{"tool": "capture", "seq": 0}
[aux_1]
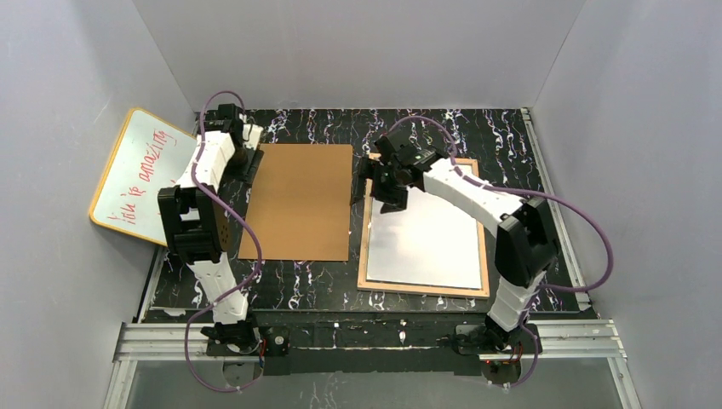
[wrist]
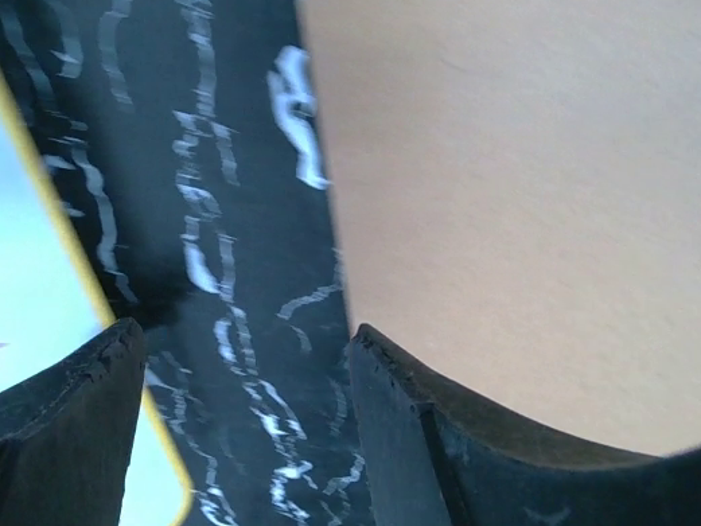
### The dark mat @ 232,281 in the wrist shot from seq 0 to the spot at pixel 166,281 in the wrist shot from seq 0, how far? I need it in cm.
3.2cm

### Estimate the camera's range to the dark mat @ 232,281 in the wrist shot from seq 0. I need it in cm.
25.2cm

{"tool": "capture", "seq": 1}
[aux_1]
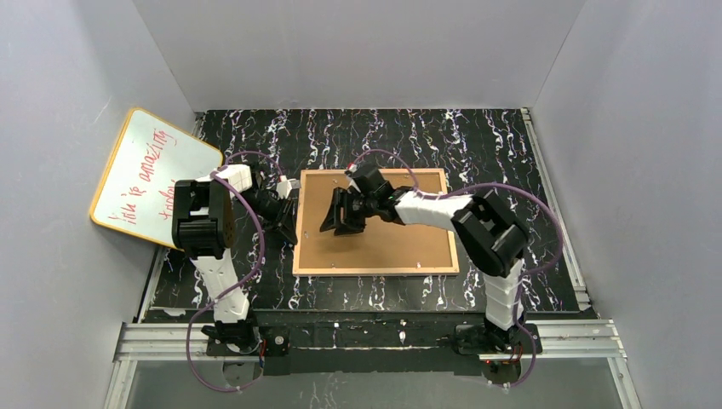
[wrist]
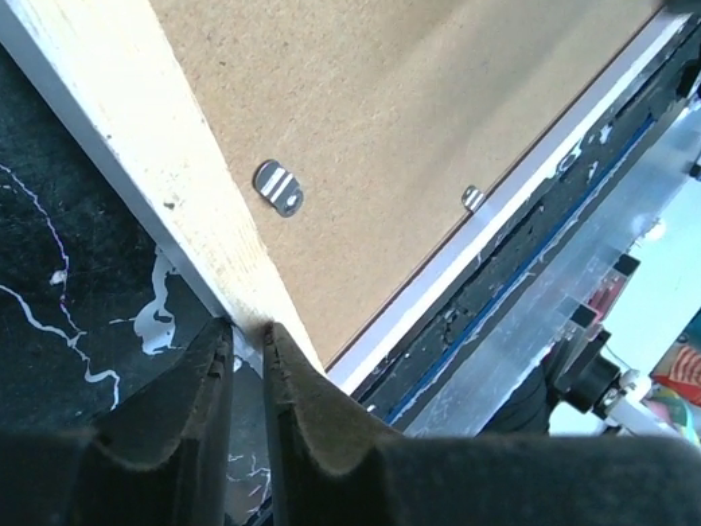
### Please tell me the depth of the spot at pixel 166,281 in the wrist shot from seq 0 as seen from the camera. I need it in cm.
25.5cm

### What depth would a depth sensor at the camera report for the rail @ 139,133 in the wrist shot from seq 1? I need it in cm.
8.1cm

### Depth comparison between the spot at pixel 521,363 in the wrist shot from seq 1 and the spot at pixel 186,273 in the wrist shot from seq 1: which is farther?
the spot at pixel 521,363 in the wrist shot from seq 1

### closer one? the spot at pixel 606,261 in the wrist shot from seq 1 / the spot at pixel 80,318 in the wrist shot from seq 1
the spot at pixel 80,318 in the wrist shot from seq 1

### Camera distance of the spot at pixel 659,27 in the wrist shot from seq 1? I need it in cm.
29.9cm

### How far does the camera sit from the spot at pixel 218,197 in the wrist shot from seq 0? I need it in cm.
22.8cm

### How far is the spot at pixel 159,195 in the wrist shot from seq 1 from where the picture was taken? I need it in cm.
9.1cm

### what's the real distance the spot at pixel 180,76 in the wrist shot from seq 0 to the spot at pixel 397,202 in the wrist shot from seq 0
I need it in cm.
9.1cm

